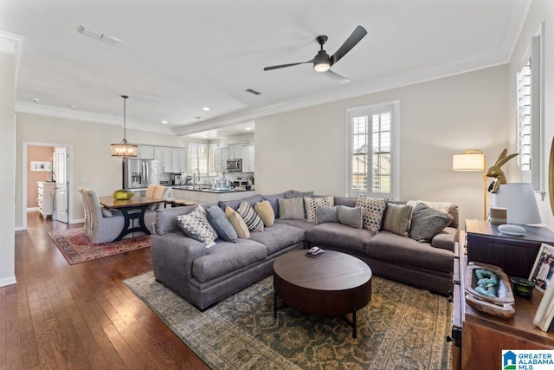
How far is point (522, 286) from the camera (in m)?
1.077
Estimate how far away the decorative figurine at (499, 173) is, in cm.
193.4
